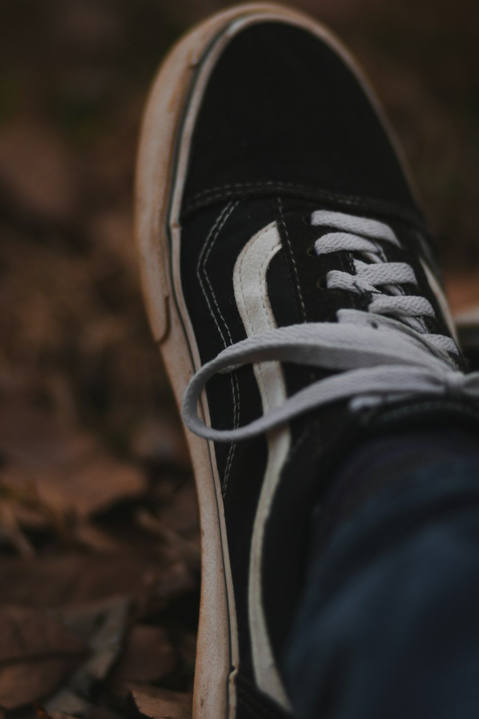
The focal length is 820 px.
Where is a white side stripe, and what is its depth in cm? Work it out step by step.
Pixel: (276, 441)
Edges: (262, 229), (266, 693)
Apparent size = sqrt((266 - 262)**2 + (693 - 229)**2) = 464 px
Actual size ~ 17.2 cm
Depth = focal length * actual size / apparent size = 820 * 17.2 / 464 = 30.4 cm
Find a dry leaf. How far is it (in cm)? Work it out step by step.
Pixel: (100, 645)
Edges: (69, 710), (115, 597)
Apparent size = sqrt((115 - 69)**2 + (710 - 597)**2) = 122 px
Actual size ~ 4.9 cm
Depth = focal length * actual size / apparent size = 820 * 4.9 / 122 = 32.9 cm
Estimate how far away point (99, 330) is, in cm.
46.8
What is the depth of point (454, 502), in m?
0.231
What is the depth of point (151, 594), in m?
0.342
